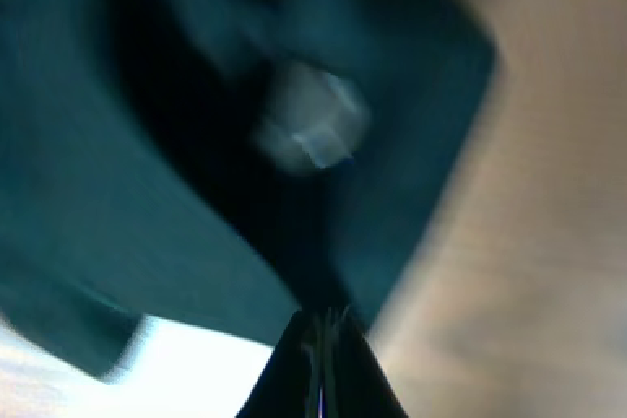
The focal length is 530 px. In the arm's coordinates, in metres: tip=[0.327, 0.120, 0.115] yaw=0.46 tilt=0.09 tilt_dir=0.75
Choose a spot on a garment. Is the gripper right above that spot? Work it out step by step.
Garment: pixel (41, 176)
Spot straight below the gripper: (298, 118)
Offset right in the image ≈ -0.105 m
Offset up in the image ≈ -0.024 m
Image right, in the arm's axes = (cos(yaw), sin(yaw)) = (cos(0.46), sin(0.46)) = (0.896, 0.444)
Image up, in the arm's axes = (-sin(yaw), cos(yaw)) = (-0.444, 0.896)
Move = offset right · image right + offset up · image up = -0.105 · (0.896, 0.444) + (-0.024) · (-0.444, 0.896) = (-0.083, -0.068) m
Goal = tip + move = (0.327, 0.120) + (-0.083, -0.068) = (0.244, 0.052) m
Length of the move = √((-0.083)² + (-0.068)²) = 0.107 m
Lined up (within 0.02 m)? 0.107 ≥ 0.02, so no
